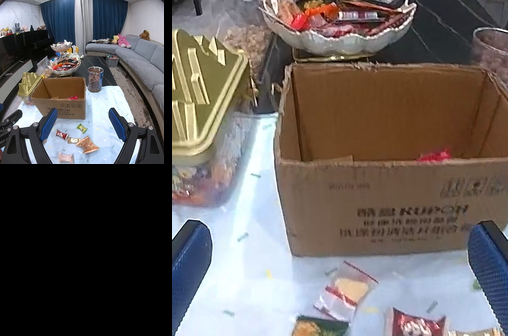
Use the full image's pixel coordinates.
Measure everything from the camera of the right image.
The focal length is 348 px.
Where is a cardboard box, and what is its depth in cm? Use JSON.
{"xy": [409, 163], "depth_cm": 26.0}
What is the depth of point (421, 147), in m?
0.445
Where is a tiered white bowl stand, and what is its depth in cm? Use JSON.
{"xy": [335, 28], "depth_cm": 55.7}
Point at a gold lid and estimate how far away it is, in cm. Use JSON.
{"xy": [189, 96], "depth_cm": 36.8}
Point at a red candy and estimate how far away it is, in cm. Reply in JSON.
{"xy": [415, 326], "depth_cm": 28.4}
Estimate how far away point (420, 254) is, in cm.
35.9
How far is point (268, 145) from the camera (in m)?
0.492
